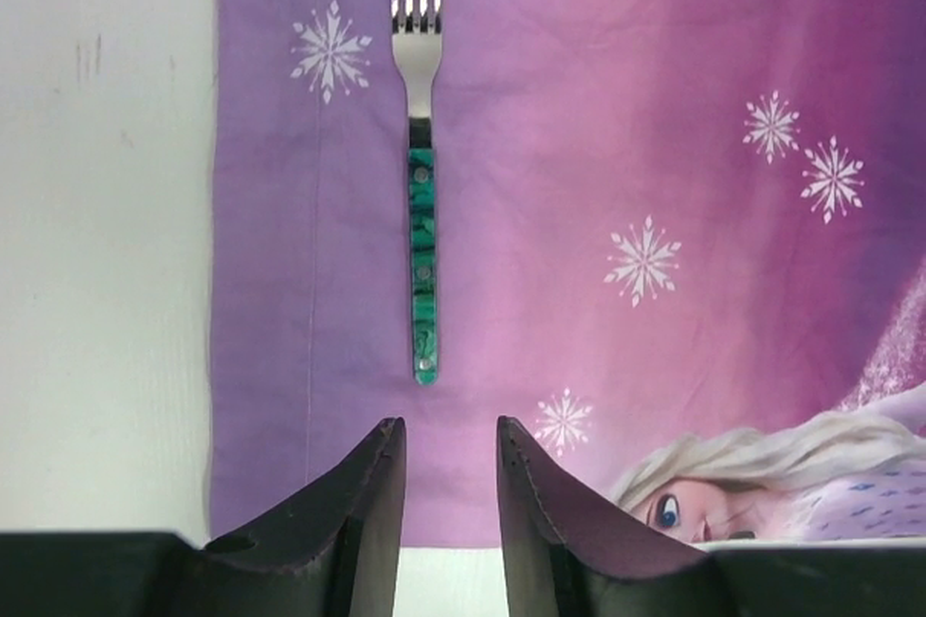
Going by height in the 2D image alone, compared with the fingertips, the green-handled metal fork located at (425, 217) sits higher.
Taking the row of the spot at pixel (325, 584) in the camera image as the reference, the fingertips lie above it.
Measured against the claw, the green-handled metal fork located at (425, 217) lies left.
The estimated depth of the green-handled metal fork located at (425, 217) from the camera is 11 inches.
